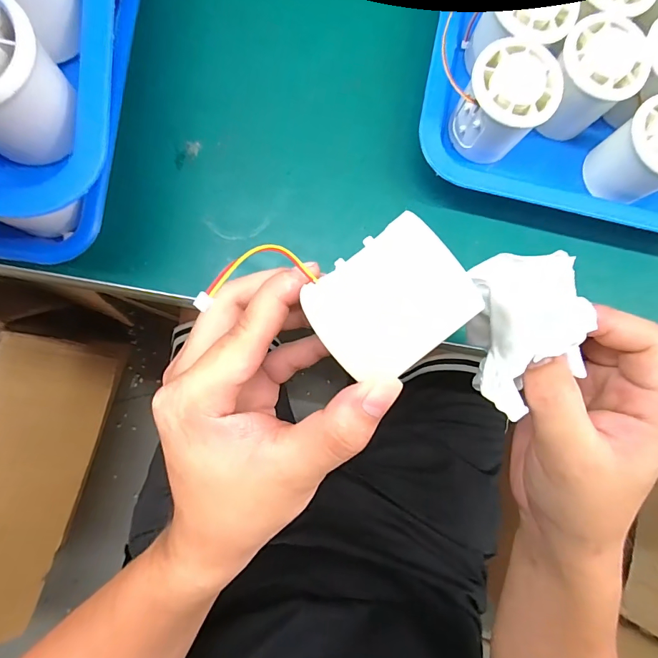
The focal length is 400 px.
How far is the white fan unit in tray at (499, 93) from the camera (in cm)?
27.0
